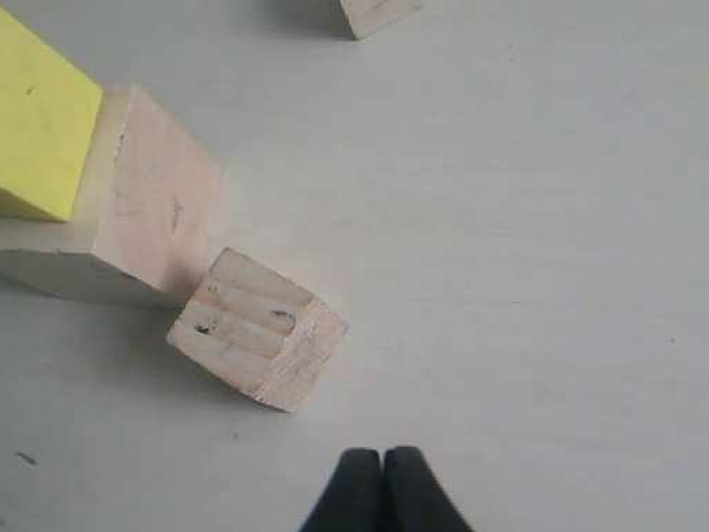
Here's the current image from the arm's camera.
Compute the x-y correction (end-effector frame, no approach) needed to point the gripper at the yellow cube at (14,111). In millimetres, please.
Answer: left 130 millimetres, then up 53 millimetres
Relative to the gripper, how far over to the left or right is the big pale block at (134,236) in millimetres?
Answer: left 104 millimetres
How far would my fingertips travel in a straight line to get to the smallest pale cube at (253,327) in millimetres?
Answer: about 176 millimetres
Compute the depth of the yellow cube at (14,111) in camera coordinates. In millimetres, please.
Answer: about 252 millimetres
